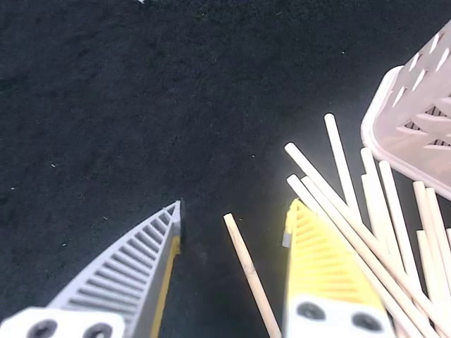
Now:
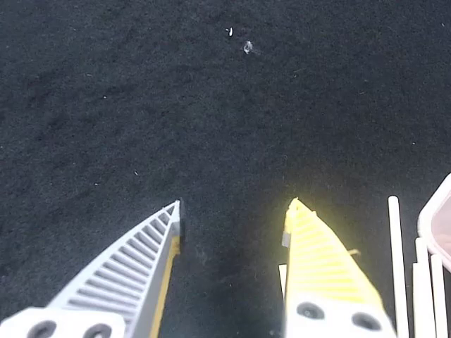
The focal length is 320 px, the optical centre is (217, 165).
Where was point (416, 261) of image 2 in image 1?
[363, 172]
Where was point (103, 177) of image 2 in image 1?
[18, 179]
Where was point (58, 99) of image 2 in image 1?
out of view
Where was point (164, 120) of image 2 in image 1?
[70, 101]
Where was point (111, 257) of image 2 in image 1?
on the gripper
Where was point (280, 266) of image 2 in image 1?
[227, 216]
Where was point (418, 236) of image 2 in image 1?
[362, 146]
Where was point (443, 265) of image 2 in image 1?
[392, 169]
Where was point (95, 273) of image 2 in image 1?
on the gripper
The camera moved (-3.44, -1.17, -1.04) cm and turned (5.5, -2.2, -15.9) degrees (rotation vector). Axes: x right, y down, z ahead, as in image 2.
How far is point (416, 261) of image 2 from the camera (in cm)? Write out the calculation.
Same point in image 1: (363, 172)
Lens distortion: small
With the camera's turn undone = (363, 172) rotated by (-5.5, 2.2, 15.9) degrees = (368, 246)
Disparity in x = 368 - 416 = -48 px
Pixels from centre = 368 - 217 = 151 px
Depth = (focal length * move right - pixels from centre * move ahead) / disparity = (320 * (-3.44) - 151 * (-1.04)) / (-48) = (-1100.8 - (-157.04)) / (-48) = -943.76 / (-48) = 19.7 cm
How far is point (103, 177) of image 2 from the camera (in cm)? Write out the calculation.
Same point in image 1: (18, 179)
Lens distortion: small
With the camera's turn undone = (18, 179) rotated by (-5.5, 2.2, 15.9) degrees = (34, 156)
Disparity in x = 34 - 103 = -69 px
Pixels from centre = 34 - 217 = -183 px
Depth = (focal length * move right - pixels from centre * move ahead) / disparity = (320 * (-3.44) - (-183) * (-1.04)) / (-69) = (-1100.8 - 190.32) / (-69) = -1291.12 / (-69) = 18.7 cm
